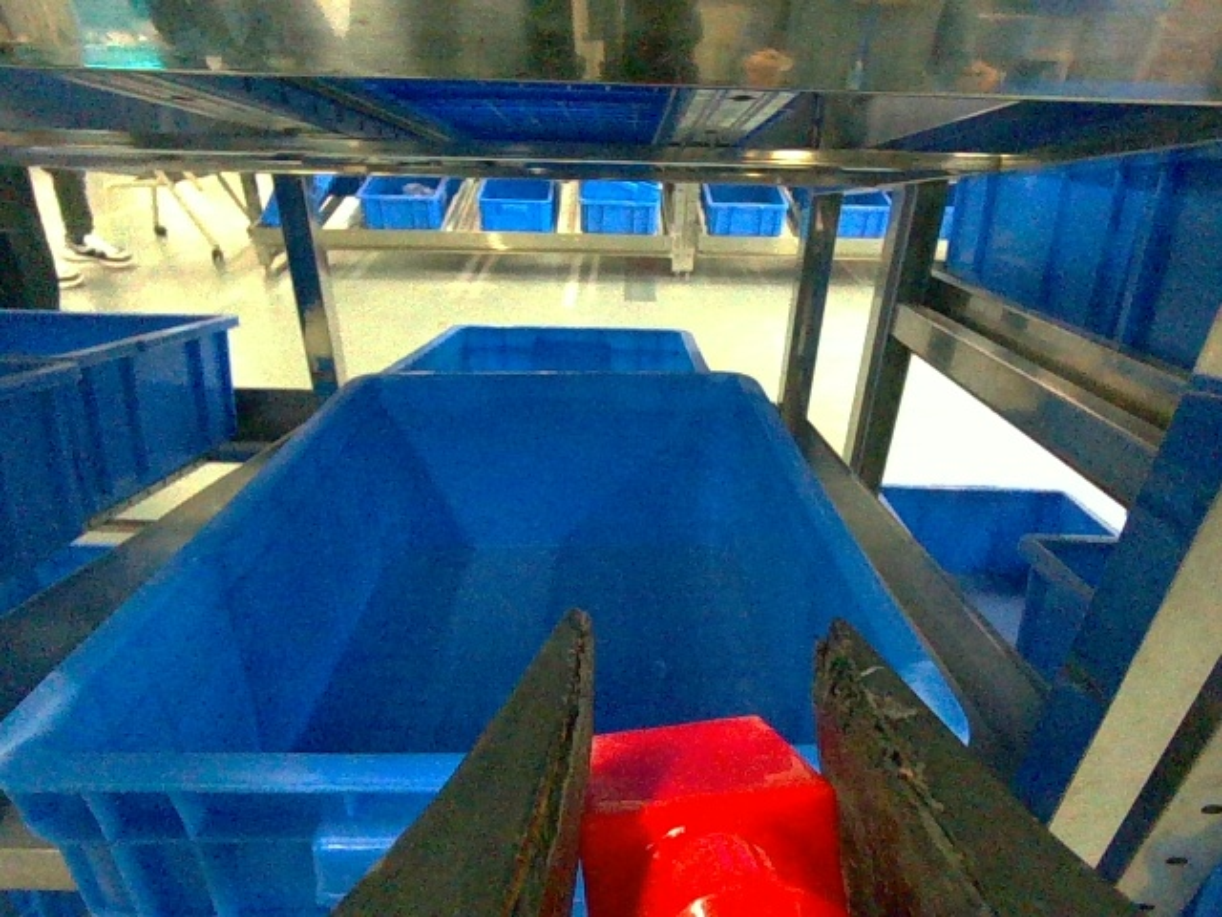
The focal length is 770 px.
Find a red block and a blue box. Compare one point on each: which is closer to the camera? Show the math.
Red block: pixel (711, 820), depth ≈ 8.0 cm
Blue box: pixel (472, 348), depth ≈ 103.6 cm
Depths: 8.0 < 103.6
Closer: red block
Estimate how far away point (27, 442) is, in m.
0.687
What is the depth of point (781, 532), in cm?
48.1
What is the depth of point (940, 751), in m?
0.074
